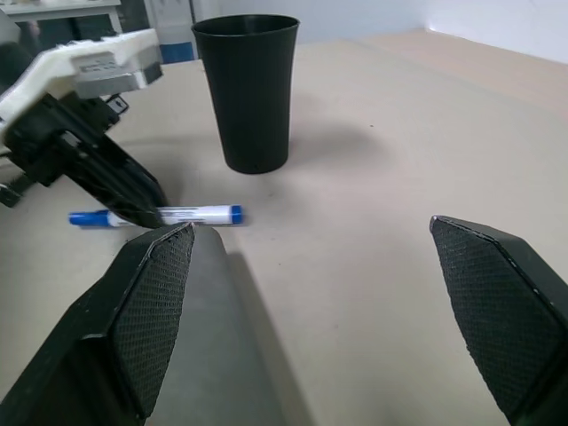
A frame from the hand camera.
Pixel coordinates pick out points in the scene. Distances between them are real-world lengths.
Length of the straight line joining point x=234, y=378 and point x=377, y=145?
=> 26 centimetres
Estimate, in the real 3D scene, the distance from point x=69, y=241 to point x=481, y=275.
=> 26 centimetres
Tell me how far into the scene point x=399, y=409 sits, measured from the camera.
=> 15 centimetres
Would point x=481, y=275 be more than 10 centimetres from the camera in this shot? Reply YES or NO.
=> NO
In terms of distance from the camera, does point x=377, y=145 exceed point x=69, y=241? Reply YES or NO.
=> YES
Point x=465, y=293 is how far from the camera?
=> 8 centimetres
Which object lies further away from the lens, point x=234, y=378 or point x=102, y=55?
=> point x=102, y=55
